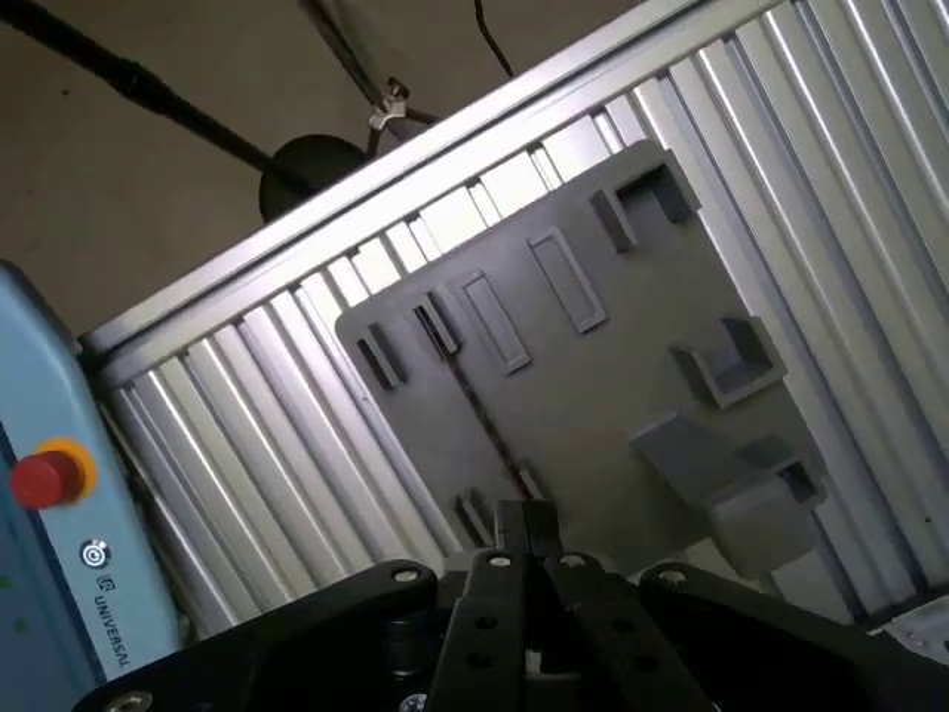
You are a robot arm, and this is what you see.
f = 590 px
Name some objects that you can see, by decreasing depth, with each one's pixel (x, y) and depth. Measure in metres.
1. black round stand base: [323, 160]; 1.086 m
2. gray plastic block: [530, 356]; 0.330 m
3. gray plastic block: [725, 377]; 0.319 m
4. gray plastic block: [752, 497]; 0.198 m

